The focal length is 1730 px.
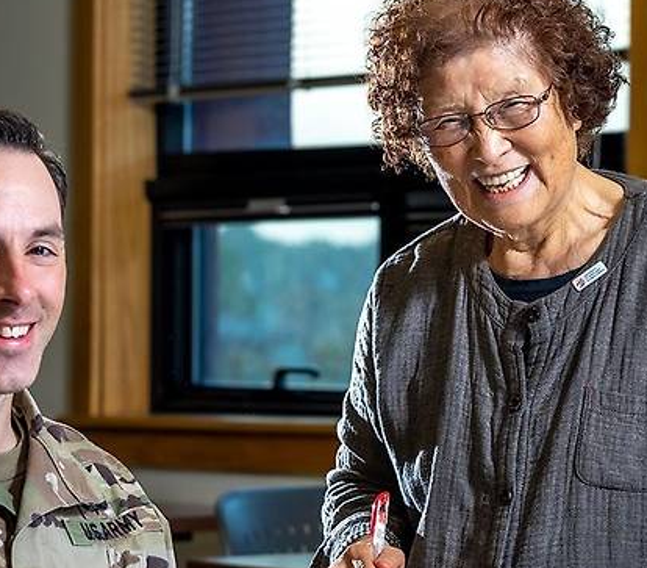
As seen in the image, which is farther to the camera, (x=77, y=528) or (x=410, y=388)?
(x=410, y=388)

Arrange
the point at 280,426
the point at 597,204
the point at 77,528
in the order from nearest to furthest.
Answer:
the point at 77,528, the point at 597,204, the point at 280,426

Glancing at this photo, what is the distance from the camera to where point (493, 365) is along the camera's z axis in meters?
2.04

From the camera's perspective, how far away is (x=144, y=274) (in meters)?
4.77

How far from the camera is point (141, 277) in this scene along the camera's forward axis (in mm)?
4763

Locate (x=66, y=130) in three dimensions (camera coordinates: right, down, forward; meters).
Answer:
(-0.71, -0.42, 4.79)

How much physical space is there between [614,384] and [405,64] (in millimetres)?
447

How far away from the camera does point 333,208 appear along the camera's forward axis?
448 cm

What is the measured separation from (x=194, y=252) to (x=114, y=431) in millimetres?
538

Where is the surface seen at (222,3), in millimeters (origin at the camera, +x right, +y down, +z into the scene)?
(-272, -755, 4690)

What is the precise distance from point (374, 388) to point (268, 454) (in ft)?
7.35

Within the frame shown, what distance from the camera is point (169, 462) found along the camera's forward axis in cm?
457

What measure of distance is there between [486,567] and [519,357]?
0.25 m

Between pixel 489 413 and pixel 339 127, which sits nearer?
pixel 489 413

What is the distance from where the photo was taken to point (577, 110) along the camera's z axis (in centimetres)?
204

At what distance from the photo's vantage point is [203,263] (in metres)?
4.78

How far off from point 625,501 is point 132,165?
3.03 metres

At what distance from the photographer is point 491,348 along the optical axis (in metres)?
2.05

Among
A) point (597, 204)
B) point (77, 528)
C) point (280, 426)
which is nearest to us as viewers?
point (77, 528)

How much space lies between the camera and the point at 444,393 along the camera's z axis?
2.07m

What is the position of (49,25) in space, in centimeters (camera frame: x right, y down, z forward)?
(-77, -72, 486)

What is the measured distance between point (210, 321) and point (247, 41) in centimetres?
77

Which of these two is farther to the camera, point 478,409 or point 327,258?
point 327,258
